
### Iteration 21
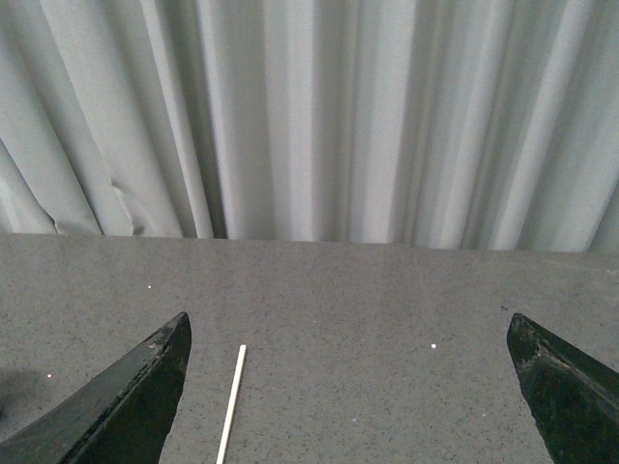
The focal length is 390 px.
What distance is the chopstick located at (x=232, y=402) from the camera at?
40.3 centimetres

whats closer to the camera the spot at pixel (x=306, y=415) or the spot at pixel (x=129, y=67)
the spot at pixel (x=306, y=415)

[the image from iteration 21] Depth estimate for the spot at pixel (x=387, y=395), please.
41.2 centimetres


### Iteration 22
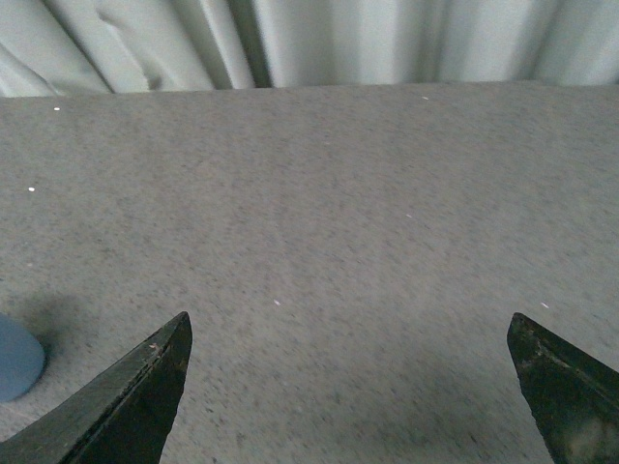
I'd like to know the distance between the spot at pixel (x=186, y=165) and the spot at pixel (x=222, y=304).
18.5 centimetres

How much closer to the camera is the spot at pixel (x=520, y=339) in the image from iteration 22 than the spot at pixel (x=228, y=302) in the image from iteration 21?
45.3 centimetres

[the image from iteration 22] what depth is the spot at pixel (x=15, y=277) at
38.5 centimetres

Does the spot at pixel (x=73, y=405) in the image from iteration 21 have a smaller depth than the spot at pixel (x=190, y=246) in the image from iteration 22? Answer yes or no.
yes

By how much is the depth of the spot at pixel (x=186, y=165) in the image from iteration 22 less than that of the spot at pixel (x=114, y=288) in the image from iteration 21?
13.2 centimetres

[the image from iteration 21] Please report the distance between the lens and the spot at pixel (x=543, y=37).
53.0 centimetres

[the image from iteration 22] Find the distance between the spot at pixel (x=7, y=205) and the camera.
44.4 centimetres

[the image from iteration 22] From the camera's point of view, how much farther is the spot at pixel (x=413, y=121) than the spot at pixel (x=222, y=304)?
9.7 centimetres

